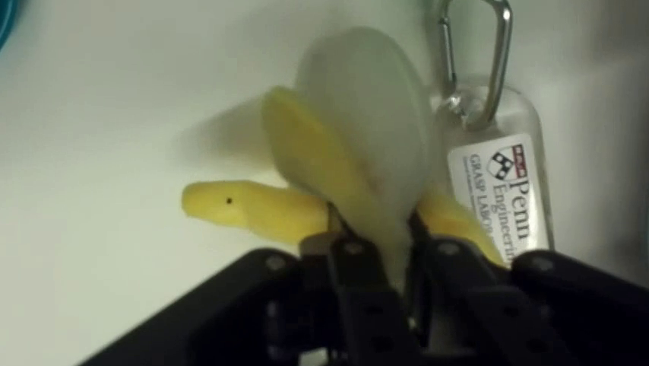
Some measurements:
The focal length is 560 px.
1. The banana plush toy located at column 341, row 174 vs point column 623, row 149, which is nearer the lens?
The banana plush toy located at column 341, row 174.
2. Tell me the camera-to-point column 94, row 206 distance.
Approximately 0.227m.
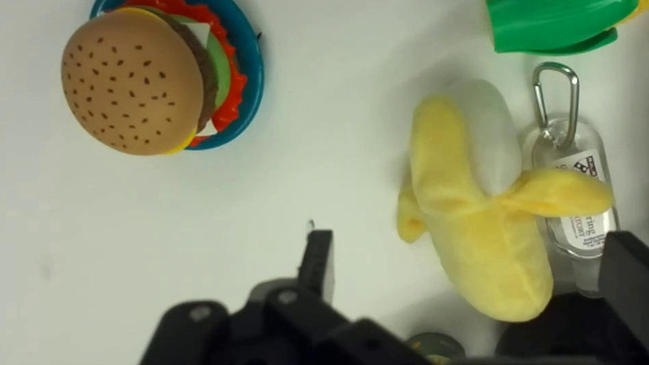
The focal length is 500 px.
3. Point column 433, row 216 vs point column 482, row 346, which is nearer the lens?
Point column 433, row 216.
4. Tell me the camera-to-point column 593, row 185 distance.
Approximately 0.228m.
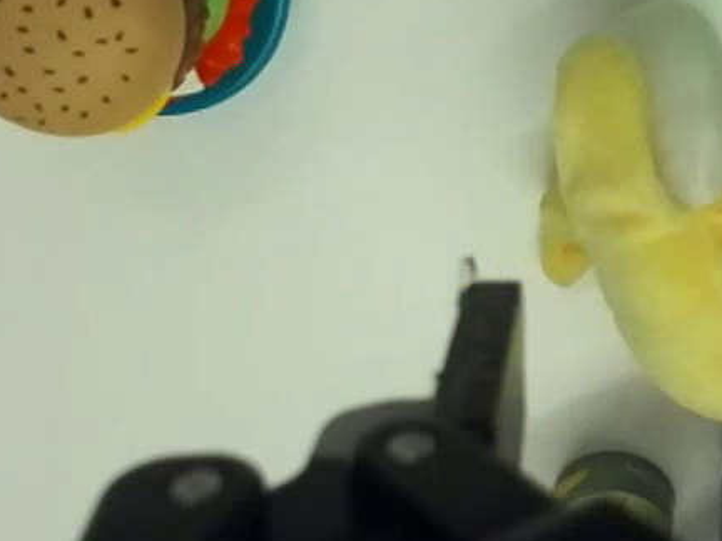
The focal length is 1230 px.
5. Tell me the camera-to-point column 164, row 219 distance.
Approximately 0.426m.
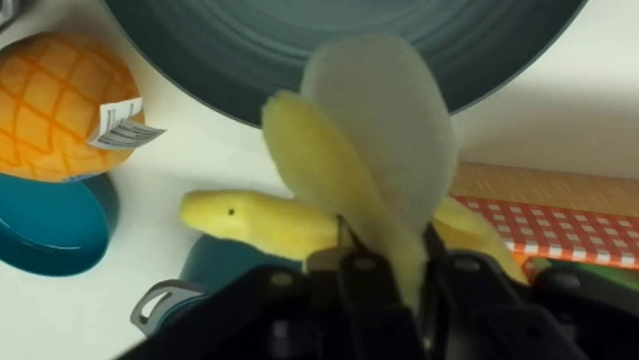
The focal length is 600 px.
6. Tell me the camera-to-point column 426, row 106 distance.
Approximately 0.153m.
